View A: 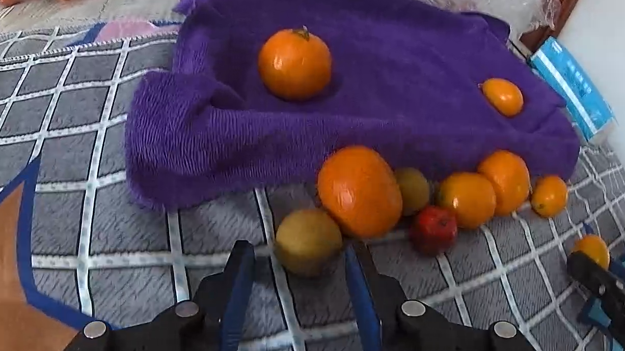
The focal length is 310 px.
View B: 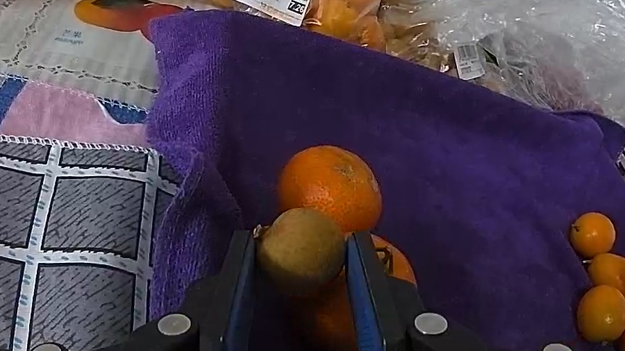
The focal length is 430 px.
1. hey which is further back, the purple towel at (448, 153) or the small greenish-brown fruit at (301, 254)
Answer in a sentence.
The purple towel is the more distant one.
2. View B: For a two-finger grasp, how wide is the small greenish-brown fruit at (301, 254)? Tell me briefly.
Roughly 0.9 inches.
